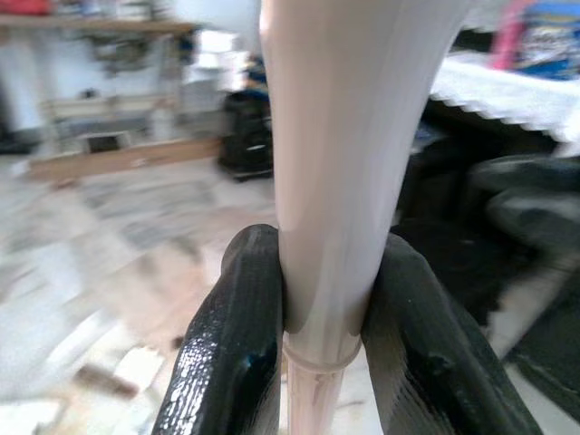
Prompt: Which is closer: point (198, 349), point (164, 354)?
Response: point (198, 349)

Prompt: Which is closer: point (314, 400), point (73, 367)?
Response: point (314, 400)

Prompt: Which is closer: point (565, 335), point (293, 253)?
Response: point (293, 253)

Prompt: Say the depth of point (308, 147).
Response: 60 mm

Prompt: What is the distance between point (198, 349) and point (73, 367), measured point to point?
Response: 1140 mm

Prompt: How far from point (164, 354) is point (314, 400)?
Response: 1040 mm

